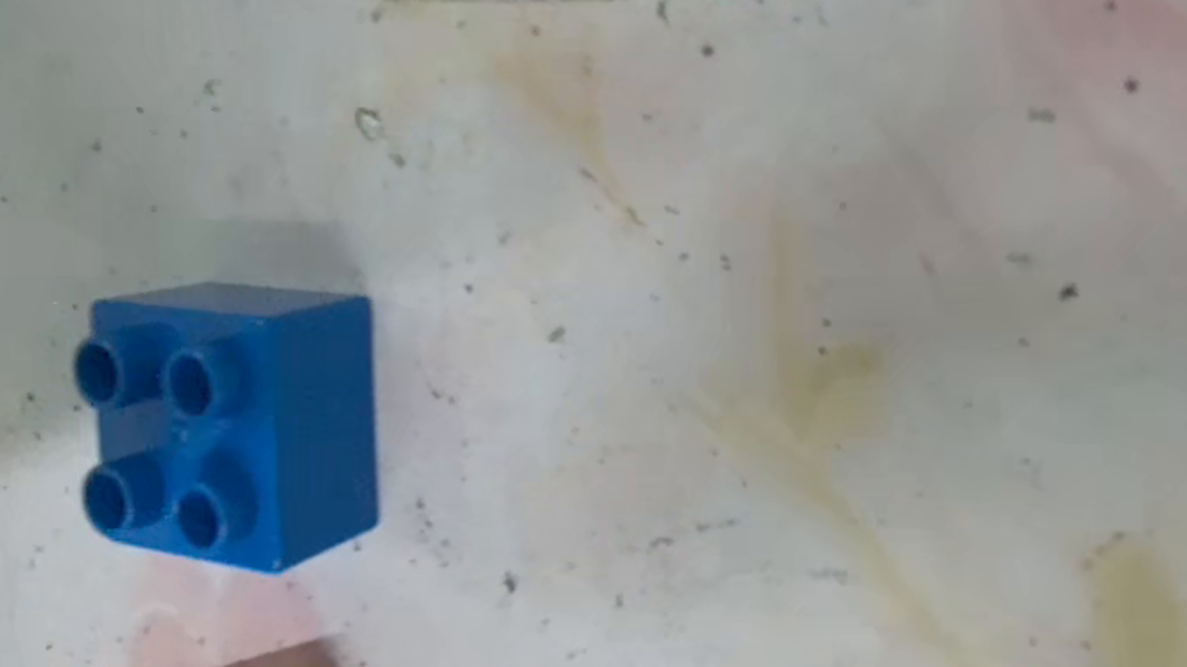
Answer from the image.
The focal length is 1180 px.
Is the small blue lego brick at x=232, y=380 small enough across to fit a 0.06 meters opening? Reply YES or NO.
YES
